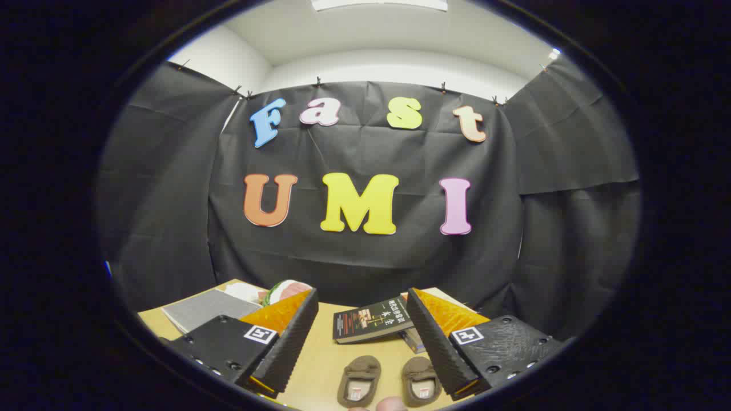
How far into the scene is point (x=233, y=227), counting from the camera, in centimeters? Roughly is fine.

The depth is 83 centimeters.

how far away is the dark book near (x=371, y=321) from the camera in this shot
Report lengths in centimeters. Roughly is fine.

Around 47 centimeters.

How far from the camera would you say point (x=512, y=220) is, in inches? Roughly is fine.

The depth is 30 inches.

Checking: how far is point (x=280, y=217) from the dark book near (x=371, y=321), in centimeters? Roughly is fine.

70 centimeters

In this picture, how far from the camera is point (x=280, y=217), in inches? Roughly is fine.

About 34 inches.

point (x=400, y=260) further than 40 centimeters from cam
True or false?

True.

